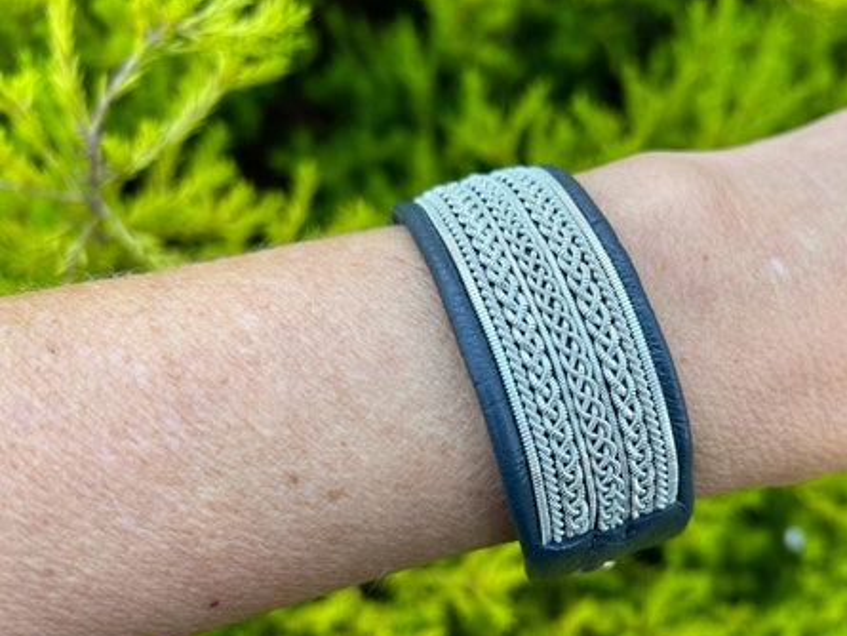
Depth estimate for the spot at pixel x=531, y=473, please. Around 21.4 cm.
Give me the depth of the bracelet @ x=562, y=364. Roughly 21.7 cm from the viewpoint.
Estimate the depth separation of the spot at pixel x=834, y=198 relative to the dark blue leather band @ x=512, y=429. Close to 4.4 cm.
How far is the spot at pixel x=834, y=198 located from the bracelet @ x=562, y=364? About 6.8 cm apart.
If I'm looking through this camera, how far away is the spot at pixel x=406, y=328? Around 22.5 cm.
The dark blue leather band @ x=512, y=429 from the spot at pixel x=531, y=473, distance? I get 0.7 cm.
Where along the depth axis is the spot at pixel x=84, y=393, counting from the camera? 20.9 cm, roughly.
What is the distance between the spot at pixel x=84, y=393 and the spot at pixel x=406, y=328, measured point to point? Just about 4.8 cm.
